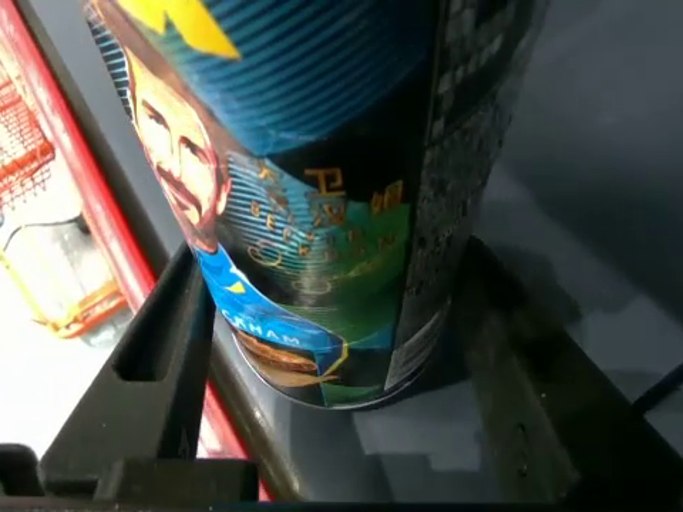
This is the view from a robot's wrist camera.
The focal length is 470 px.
Input: From where this photo was taken, how far away is point 539,150 in meters?
Output: 0.204 metres
Input: For this image, is point 101,406 less than 0.2 metres away from the camera? Answer yes or no.
Output: yes
Input: Tell me: point 616,262 or point 73,242, which is nearer the camera?
Output: point 616,262
Input: How much distance separates the camera from point 120,313 in meters?
Output: 1.140 metres
Input: What's the straight distance from point 120,313 over to point 73,242 in meters?
Output: 0.270 metres
Input: how far away is point 259,238 from the camera in this shot
Answer in meters.
Output: 0.070 metres
Input: Is point 202,349 more than 0.2 metres from where the picture was taken? Answer yes or no.
Output: no
